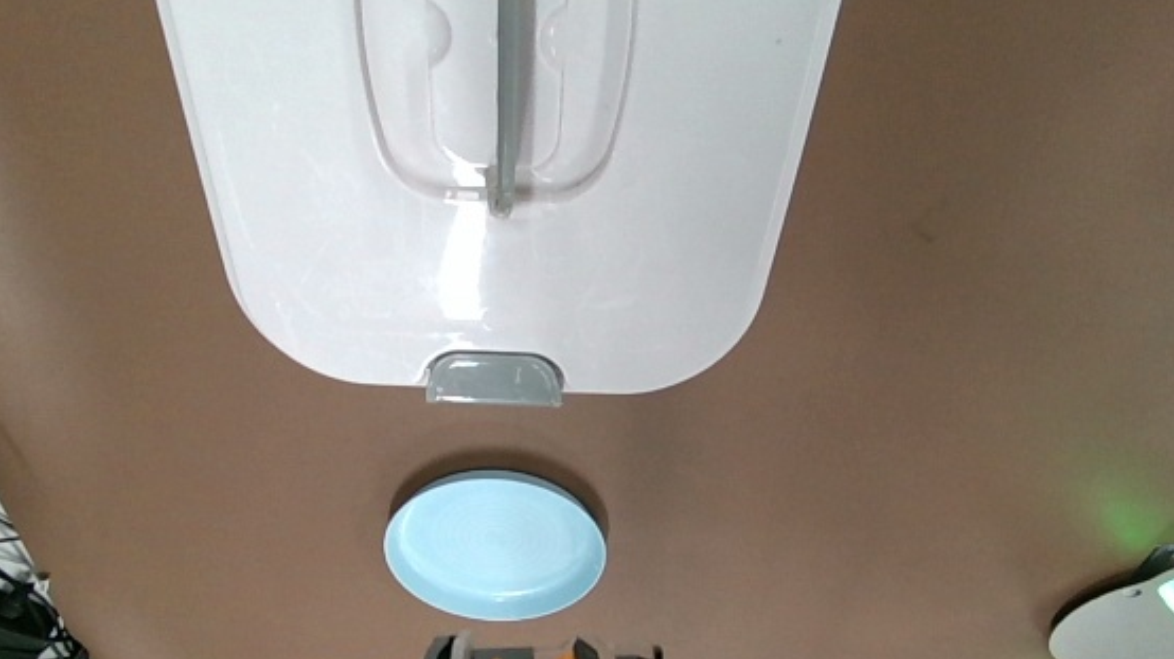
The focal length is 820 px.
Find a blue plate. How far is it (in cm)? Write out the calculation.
Position in the image: (484, 543)
Edge pixels: (386, 545), (605, 545)
Size in the image = 605 - 386 = 219 px
True size ≈ 18.2 cm
Distance = focal length * true size / size in the image = 820 * 18.2 / 219 = 68.1 cm
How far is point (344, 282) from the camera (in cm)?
35.7
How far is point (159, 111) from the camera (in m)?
0.46
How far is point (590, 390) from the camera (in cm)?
39.4
